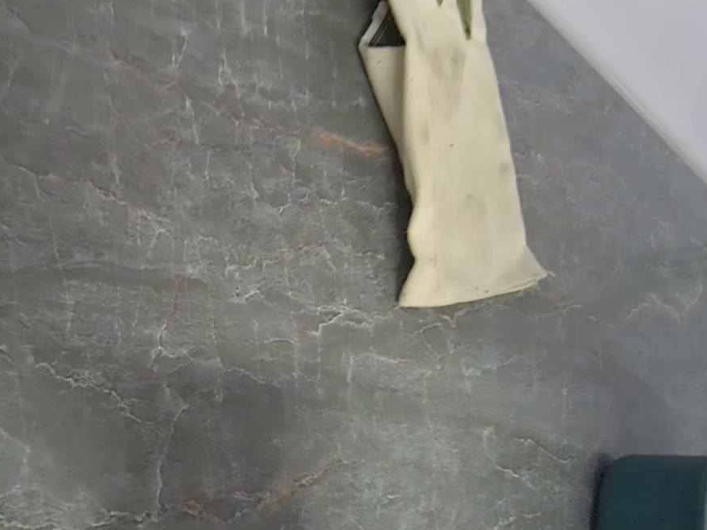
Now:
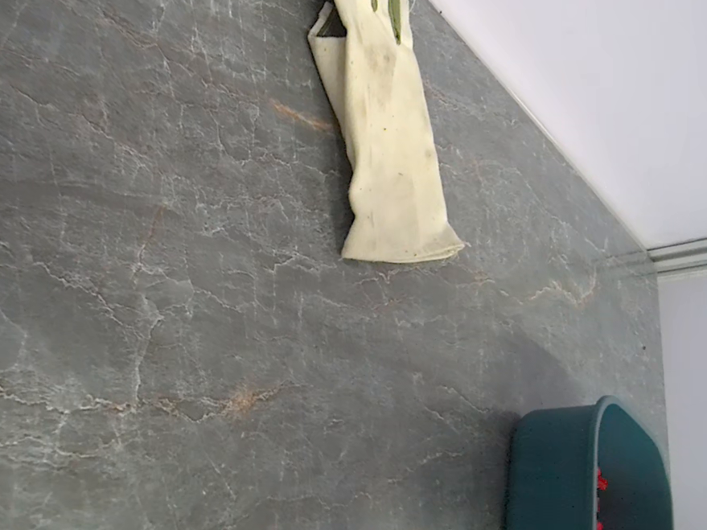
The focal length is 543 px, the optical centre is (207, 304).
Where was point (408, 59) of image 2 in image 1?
[480, 56]
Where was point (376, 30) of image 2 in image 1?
[442, 28]
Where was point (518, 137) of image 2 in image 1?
[612, 127]
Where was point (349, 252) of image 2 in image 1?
[408, 299]
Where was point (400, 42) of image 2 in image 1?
[470, 36]
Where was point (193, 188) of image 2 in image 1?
[222, 249]
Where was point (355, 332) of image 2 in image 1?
[414, 390]
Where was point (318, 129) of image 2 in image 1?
[371, 155]
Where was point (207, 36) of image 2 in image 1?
[238, 63]
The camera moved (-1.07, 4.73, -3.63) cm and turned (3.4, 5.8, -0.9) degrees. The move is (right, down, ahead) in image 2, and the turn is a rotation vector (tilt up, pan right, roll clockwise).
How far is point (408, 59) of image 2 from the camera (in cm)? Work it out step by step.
In image 1: (480, 56)
Lens distortion: small, but non-square pixels can throw off triangulation
Estimated depth ≈ 40.5 cm
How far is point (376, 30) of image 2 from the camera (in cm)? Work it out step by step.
In image 1: (442, 28)
Lens distortion: small, but non-square pixels can throw off triangulation
Estimated depth ≈ 38.1 cm
